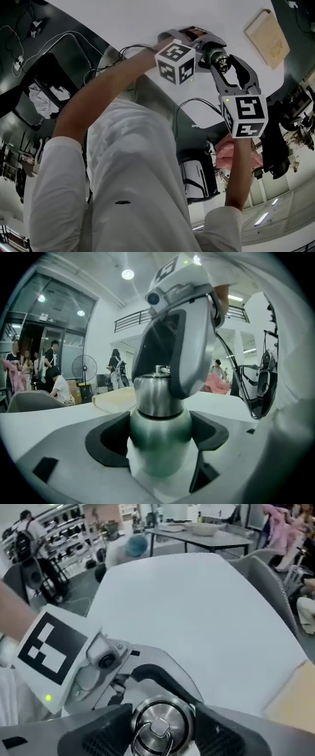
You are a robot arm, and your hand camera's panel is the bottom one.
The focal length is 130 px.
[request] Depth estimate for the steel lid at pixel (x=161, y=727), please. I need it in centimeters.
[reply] approx. 7.8 centimeters
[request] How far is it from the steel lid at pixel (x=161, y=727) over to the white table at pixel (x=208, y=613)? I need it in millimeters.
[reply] approx. 336 millimeters
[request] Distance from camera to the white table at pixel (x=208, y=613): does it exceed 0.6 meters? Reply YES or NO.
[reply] NO
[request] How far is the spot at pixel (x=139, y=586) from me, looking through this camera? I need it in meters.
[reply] approx. 0.498 meters
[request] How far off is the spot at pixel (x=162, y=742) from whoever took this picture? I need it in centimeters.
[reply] approx. 7.6 centimeters
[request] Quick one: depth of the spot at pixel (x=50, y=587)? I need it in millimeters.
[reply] approx. 2020 millimeters
